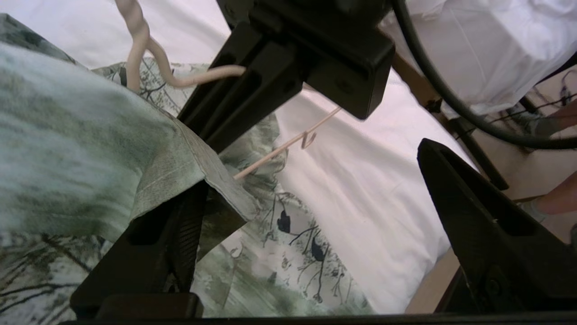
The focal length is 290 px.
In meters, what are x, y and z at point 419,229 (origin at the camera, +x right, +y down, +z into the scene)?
(0.172, 0.083, 0.385)

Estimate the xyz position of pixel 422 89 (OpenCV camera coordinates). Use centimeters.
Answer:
(46.0, -26.4, 100.5)

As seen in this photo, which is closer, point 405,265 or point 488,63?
point 405,265

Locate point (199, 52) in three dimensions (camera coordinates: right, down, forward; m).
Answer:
(-0.112, -0.141, 0.362)

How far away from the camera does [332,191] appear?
1.213 ft

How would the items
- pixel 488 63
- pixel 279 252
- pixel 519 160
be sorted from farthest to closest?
pixel 519 160 > pixel 488 63 > pixel 279 252

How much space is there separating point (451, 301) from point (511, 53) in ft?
2.266

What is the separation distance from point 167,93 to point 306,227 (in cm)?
21.3

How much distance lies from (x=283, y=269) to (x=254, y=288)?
34mm

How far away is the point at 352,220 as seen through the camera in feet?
1.199

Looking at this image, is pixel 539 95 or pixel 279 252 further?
pixel 539 95

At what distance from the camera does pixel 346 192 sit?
0.375 meters

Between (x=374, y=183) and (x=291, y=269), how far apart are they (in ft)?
0.520

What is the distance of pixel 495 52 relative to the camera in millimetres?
756

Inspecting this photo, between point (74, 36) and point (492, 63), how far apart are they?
912mm

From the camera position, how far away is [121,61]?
32.7cm

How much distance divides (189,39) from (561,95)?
1.894 m

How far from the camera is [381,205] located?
0.377 metres

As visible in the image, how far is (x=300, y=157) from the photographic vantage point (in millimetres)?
372

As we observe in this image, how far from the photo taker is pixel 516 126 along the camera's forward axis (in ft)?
4.862

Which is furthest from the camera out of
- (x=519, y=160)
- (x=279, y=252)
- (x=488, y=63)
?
(x=519, y=160)

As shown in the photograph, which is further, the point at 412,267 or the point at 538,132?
the point at 538,132

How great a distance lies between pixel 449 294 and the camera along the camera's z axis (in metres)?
0.367
